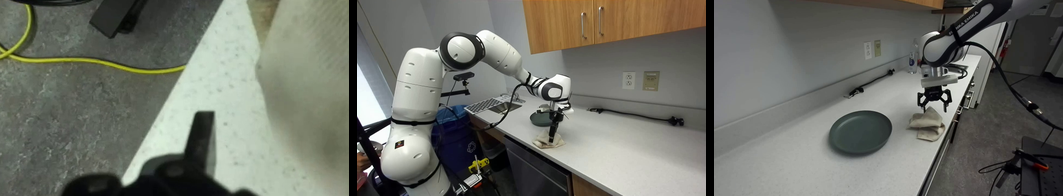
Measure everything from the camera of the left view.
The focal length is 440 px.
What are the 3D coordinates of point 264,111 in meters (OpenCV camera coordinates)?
(0.042, 0.007, 0.203)

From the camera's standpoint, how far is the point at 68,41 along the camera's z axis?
1201mm

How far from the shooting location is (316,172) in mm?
169

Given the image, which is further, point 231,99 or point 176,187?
point 231,99

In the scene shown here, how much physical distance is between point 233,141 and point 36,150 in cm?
112.4

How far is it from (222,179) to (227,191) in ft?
0.382

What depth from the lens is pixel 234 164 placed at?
212mm

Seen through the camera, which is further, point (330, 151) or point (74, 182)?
point (330, 151)

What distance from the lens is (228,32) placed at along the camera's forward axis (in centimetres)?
20.4

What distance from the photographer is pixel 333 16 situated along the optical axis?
5.54 inches

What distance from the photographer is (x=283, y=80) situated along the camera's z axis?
0.512 ft

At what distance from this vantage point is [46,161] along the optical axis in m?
1.256

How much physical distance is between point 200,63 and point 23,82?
1112 mm

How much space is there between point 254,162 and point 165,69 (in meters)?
0.931

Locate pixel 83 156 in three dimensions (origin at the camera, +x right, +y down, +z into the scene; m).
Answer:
(-0.232, 0.149, 1.226)

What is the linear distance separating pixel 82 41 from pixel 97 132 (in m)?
0.238

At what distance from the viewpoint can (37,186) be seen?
1.272 meters

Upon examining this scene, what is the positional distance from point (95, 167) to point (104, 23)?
38.4 cm

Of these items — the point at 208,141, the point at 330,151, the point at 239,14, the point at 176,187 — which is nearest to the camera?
the point at 176,187

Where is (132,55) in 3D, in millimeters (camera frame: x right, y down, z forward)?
(-105, -111, 1165)

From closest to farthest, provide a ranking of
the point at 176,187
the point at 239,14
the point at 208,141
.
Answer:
the point at 176,187 → the point at 208,141 → the point at 239,14

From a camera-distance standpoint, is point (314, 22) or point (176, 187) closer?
point (176, 187)

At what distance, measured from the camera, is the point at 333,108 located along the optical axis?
150 millimetres
